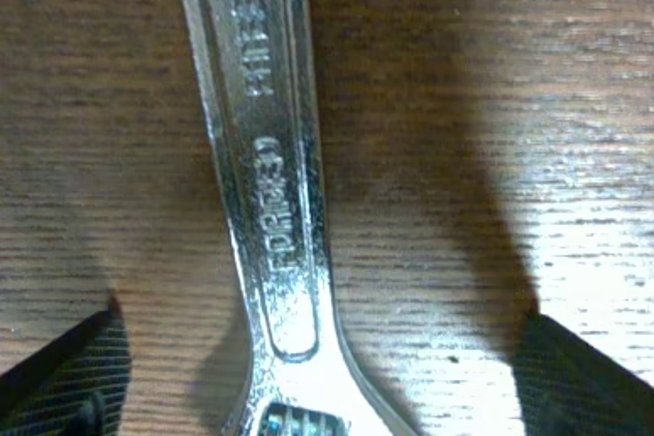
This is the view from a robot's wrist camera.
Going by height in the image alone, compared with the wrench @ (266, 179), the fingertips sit lower.
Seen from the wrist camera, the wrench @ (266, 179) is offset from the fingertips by 0.008 m left.
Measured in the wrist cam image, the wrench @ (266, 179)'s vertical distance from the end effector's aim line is 0.032 m up.
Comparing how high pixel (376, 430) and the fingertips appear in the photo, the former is lower.
